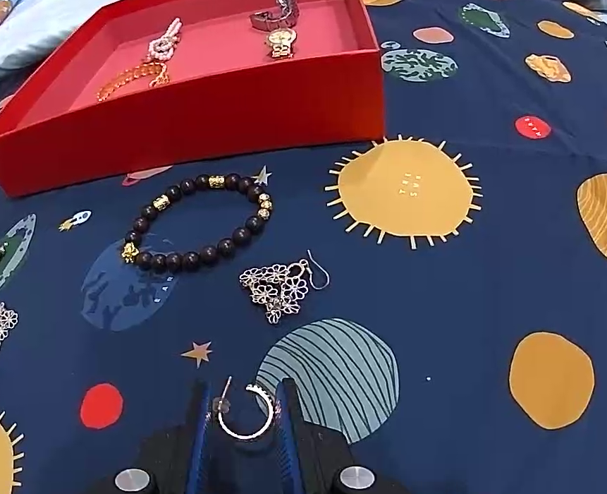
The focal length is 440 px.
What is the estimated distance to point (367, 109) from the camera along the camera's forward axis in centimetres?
20.1

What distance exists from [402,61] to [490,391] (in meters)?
0.215

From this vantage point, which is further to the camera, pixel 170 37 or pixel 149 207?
pixel 170 37

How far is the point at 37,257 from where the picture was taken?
20.7 centimetres

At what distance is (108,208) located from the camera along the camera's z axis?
22.0 centimetres

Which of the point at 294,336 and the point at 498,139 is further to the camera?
the point at 498,139

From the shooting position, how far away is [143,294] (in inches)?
7.10

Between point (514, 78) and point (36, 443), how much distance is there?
327 mm

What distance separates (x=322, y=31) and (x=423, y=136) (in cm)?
15.9

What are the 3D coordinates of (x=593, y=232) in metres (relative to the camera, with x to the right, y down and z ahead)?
(0.131, -0.010, 0.164)

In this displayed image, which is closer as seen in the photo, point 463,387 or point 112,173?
point 463,387

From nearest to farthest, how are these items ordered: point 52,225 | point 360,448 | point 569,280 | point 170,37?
point 360,448, point 569,280, point 52,225, point 170,37

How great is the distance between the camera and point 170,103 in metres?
0.198

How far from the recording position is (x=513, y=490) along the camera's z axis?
0.109 m

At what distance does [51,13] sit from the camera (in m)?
0.452

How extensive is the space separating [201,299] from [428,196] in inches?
4.26

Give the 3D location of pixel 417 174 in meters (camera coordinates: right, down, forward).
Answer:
(0.053, -0.034, 0.198)

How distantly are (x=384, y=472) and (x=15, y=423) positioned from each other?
0.496ft

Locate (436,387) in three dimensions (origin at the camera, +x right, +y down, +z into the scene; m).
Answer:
(0.046, 0.046, 0.136)

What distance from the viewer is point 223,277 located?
0.588 feet

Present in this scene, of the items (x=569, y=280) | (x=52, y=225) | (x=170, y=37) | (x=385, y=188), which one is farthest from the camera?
(x=170, y=37)

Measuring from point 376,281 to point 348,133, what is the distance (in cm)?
8.4

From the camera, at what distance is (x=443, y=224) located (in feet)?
0.585
